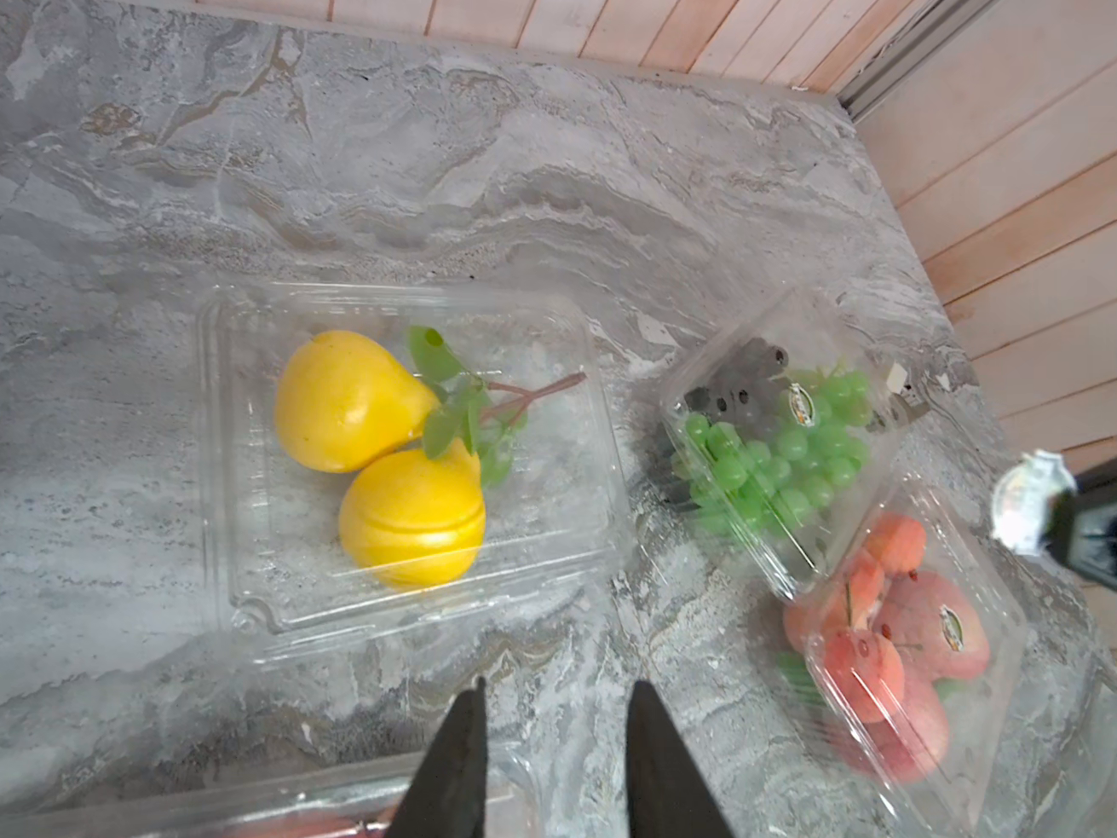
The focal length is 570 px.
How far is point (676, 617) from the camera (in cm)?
33.1
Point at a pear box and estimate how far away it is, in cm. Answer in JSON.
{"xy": [412, 463], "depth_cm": 23.5}
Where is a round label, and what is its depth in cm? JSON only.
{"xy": [952, 628], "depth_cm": 32.6}
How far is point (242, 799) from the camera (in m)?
0.217
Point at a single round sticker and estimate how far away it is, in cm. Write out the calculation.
Pixel: (1029, 501)
Edge pixels: (1003, 545), (1053, 453)
Apparent size = √((1053 − 1003)² + (545 − 453)²) = 105 px
Real size ≈ 2.5 cm
Distance = focal length × real size ÷ apparent size = 570 × 2.5 ÷ 105 = 13.6 cm
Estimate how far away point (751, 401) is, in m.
0.331
